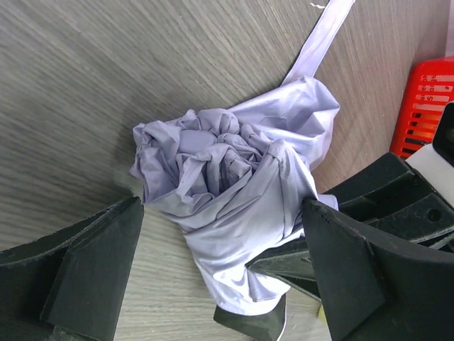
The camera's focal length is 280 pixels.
Question: How far must the jaws travel forward to reach the level of the pale closing strap near 313,52 (millimetres)? Leave out the unit.
Answer: 141

Question: how far do I still have to push forward to be even with the fabric near 225,173
Give it in millimetres. Leave out the unit.
Answer: 7

Question: How far off is the red basket near 429,91 from whoever took this picture (millimetres)? Leave out the unit.
Answer: 423

